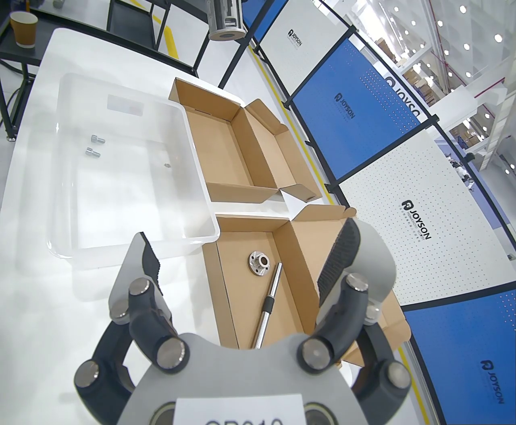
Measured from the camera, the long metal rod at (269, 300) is 37.6 cm away.
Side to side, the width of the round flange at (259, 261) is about 5.4 cm.
